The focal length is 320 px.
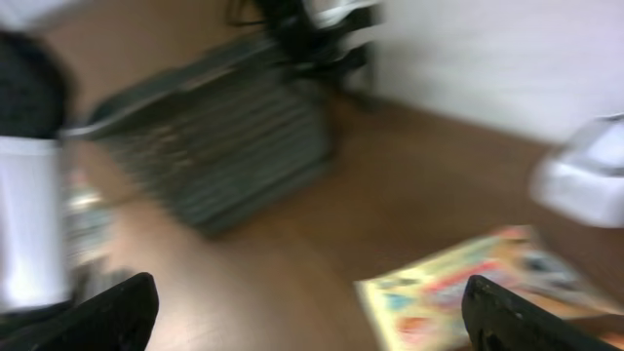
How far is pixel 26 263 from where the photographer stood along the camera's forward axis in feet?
1.095

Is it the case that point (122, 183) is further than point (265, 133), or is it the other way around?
point (122, 183)

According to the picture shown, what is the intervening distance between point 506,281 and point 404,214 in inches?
7.70

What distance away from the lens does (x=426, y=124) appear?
0.700 metres

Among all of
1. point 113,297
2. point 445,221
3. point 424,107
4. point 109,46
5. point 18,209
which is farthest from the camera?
point 424,107

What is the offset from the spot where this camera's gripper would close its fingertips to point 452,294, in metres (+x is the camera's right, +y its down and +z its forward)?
(0.153, 0.094, 0.240)

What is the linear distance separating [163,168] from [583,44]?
63.7 centimetres

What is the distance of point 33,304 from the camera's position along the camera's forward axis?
1.155ft

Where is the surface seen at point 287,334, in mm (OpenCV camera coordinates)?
(-28, 202, 396)

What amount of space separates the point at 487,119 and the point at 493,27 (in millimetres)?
177

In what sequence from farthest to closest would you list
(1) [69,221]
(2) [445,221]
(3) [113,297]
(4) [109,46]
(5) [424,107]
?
(5) [424,107] > (4) [109,46] > (2) [445,221] > (1) [69,221] > (3) [113,297]

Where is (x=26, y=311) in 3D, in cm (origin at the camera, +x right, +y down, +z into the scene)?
(-31.6, 15.3, 35.1)

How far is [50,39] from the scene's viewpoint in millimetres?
592

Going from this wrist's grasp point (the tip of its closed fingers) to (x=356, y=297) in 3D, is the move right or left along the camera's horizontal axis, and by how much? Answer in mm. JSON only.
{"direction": "right", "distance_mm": 61}

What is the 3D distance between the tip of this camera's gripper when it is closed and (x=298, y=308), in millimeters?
358

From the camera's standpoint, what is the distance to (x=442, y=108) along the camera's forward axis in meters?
0.722

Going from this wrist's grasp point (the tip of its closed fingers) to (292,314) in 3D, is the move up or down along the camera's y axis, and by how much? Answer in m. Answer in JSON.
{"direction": "down", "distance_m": 0.151}

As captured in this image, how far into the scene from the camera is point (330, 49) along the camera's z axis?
1.127 ft

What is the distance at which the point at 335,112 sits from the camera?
2.943ft

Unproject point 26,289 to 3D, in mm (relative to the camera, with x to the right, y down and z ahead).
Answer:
(-310, 126, 344)

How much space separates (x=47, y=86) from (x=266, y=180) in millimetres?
379

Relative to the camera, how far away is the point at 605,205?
36.6 centimetres

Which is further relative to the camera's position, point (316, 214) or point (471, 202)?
point (316, 214)

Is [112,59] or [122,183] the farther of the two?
[122,183]

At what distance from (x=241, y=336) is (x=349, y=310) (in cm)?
14.7

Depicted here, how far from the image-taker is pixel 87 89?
65.0cm

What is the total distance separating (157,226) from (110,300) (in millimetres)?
694
